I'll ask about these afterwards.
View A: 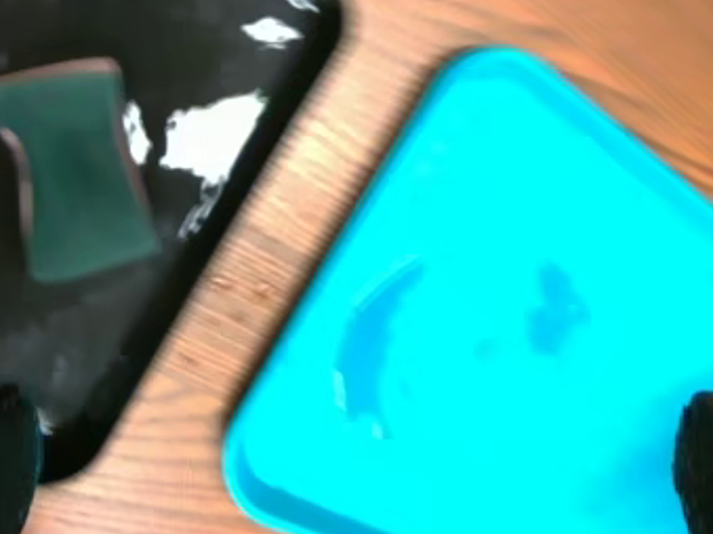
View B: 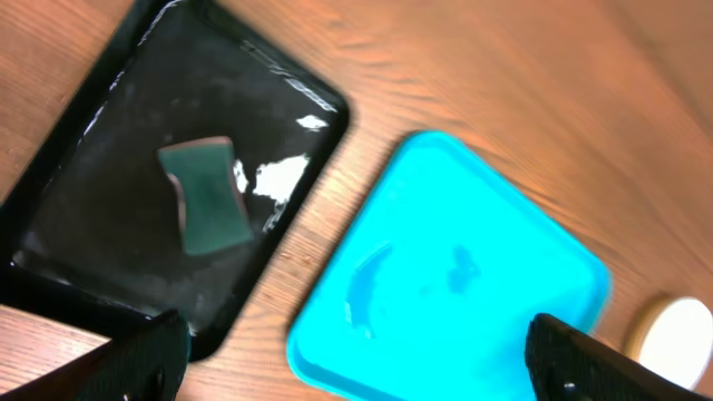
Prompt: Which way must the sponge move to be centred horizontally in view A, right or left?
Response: Right.

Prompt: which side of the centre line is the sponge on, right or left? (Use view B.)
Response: Left.

